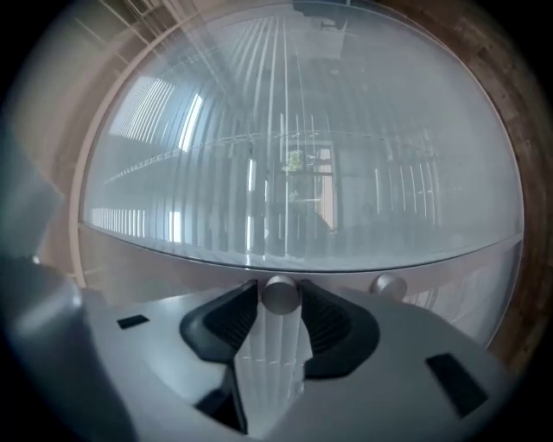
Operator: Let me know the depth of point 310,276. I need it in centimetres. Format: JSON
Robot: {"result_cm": 9.4}
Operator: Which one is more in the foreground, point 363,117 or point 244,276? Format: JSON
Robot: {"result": "point 244,276"}
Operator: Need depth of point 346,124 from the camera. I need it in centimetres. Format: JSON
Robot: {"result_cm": 12.4}
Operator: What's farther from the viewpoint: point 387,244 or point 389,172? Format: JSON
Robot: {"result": "point 389,172"}
